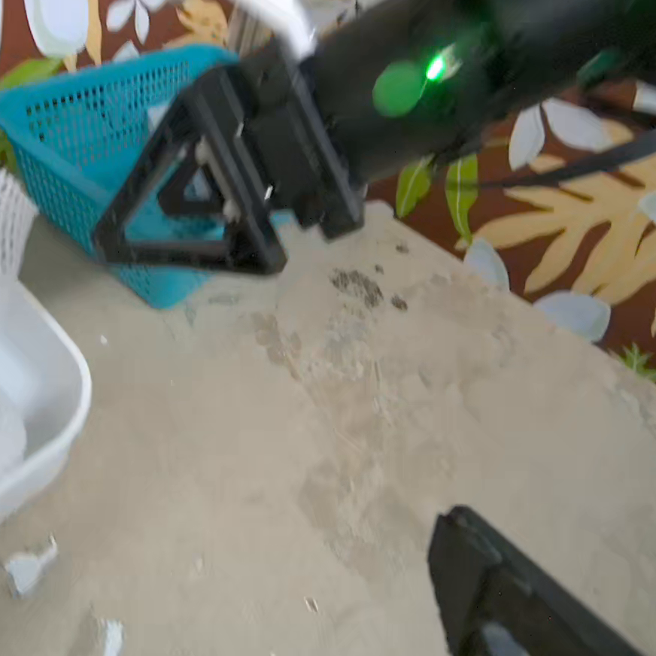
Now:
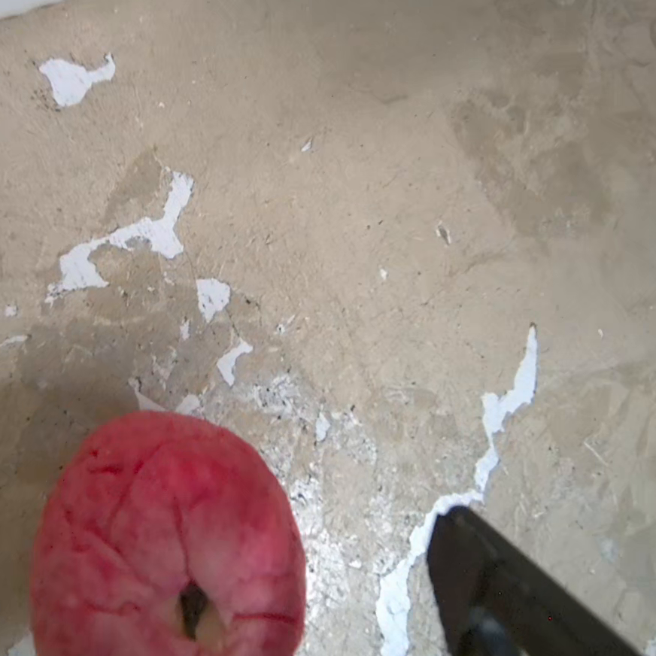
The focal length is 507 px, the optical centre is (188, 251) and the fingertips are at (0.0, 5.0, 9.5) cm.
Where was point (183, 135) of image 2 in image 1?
[111, 586]
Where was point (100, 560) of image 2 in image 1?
out of view
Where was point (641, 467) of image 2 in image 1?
out of view
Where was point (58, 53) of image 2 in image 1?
[16, 548]
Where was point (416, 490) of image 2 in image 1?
out of view
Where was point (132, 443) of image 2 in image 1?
out of view
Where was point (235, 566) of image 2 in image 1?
out of view
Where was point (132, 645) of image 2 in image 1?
out of view
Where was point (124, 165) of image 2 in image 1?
[71, 630]
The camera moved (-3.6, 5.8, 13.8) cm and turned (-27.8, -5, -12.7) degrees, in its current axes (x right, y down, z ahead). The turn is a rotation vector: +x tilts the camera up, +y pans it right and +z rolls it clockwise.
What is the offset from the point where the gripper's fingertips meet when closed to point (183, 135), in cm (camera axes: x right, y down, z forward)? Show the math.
In image 1: (111, 586)
Lens distortion: small, but non-square pixels can throw off triangulation
Depth ≈ 20.6 cm
Right of the camera ≈ -0.2 cm
Down from the camera ≈ -4.4 cm
Offset = (right, down, depth) - fingertips = (-0.2, -4.4, 20.6) - (0.0, 5.0, 9.5) = (-0.2, -9.4, 11.1) cm
Between the fingers? no
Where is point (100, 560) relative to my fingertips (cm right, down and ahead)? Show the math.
In image 1: out of view, so can't triangulate
Depth ≈ 10.1 cm
Right of the camera ≈ -1.8 cm
Down from the camera ≈ 5.8 cm
Offset = (right, down, depth) - fingertips = (-1.8, 5.8, 10.1) - (0.0, 5.0, 9.5) = (-1.8, 0.8, 0.6) cm
Between the fingers? yes
